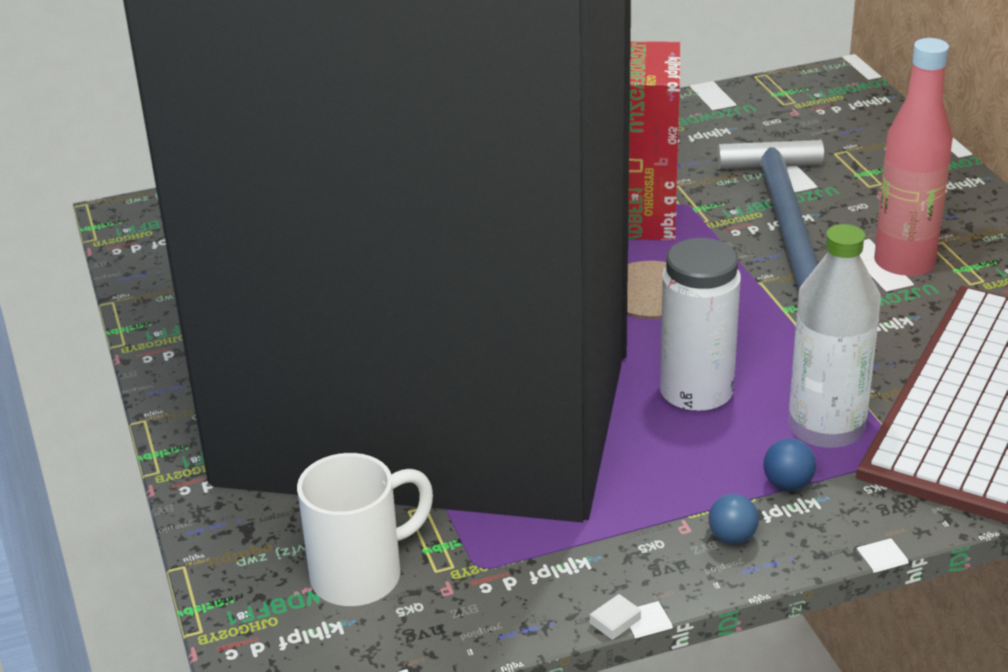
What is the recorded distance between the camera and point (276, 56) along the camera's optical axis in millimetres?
1163

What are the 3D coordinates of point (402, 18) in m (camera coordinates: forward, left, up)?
(1.128, 0.068, 0.213)

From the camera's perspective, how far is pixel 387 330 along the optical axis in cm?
128.3

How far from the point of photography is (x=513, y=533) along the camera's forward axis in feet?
4.438

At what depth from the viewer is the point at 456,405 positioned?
4.310 ft

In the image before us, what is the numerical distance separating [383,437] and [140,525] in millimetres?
1545

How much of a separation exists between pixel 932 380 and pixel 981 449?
9.5 cm

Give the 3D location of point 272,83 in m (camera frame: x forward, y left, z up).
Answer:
(1.175, 0.161, 0.177)

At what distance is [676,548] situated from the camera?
133.4 centimetres

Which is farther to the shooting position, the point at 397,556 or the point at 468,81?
the point at 397,556

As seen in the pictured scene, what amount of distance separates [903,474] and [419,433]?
397 mm

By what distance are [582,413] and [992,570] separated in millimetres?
883

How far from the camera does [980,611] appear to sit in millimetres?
2029

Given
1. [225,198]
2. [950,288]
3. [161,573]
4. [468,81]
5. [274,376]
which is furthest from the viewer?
[161,573]

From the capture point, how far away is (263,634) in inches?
50.08

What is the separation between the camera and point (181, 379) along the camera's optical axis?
1.539m
